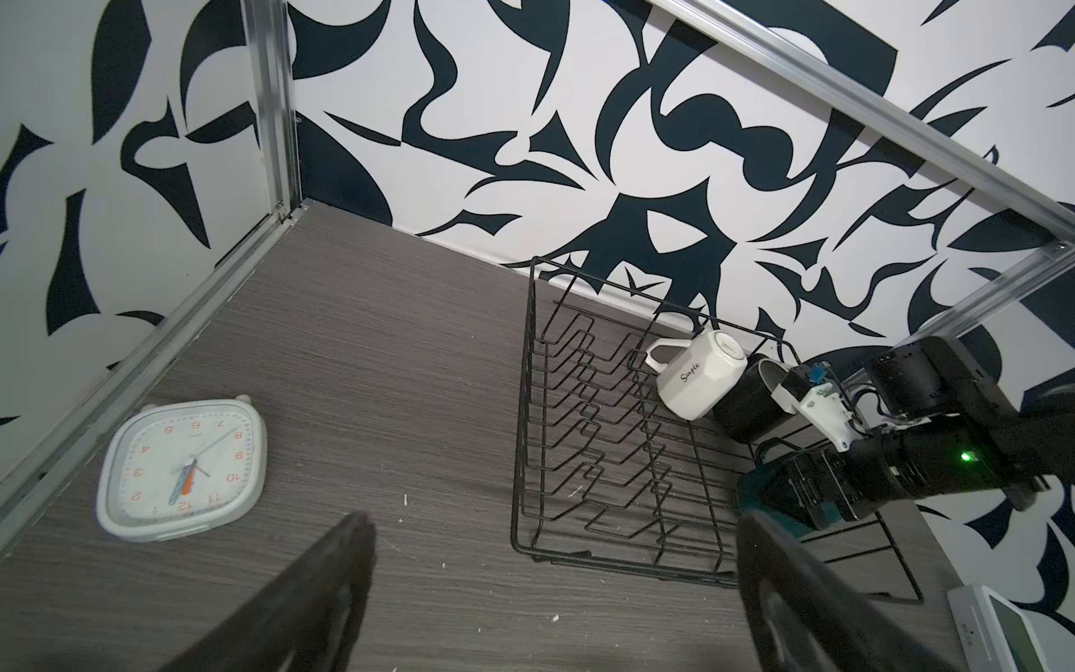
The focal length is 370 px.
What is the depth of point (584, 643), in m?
0.352
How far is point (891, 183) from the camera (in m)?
0.580
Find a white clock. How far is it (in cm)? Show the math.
Location: (185, 458)
Endpoints: (173, 404), (188, 534)
Apparent size = √((188 − 173)² + (534 − 404)²) = 131 px
Real size ≈ 9.6 cm
Depth = focal length × real size ÷ apparent size = 370 × 9.6 ÷ 131 = 27.1 cm
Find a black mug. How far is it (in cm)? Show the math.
Location: (748, 414)
Endpoints: (733, 438), (785, 365)
Apparent size = √((785 − 733)² + (438 − 365)²) = 90 px
Real size ≈ 12.5 cm
Depth = focal length × real size ÷ apparent size = 370 × 12.5 ÷ 90 = 51.4 cm
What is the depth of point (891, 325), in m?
0.776
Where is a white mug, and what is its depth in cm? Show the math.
Location: (696, 379)
Endpoints: (659, 394), (729, 335)
Apparent size = √((729 − 659)² + (394 − 335)²) = 92 px
Real size ≈ 12.4 cm
Depth = focal length × real size ÷ apparent size = 370 × 12.4 ÷ 92 = 49.9 cm
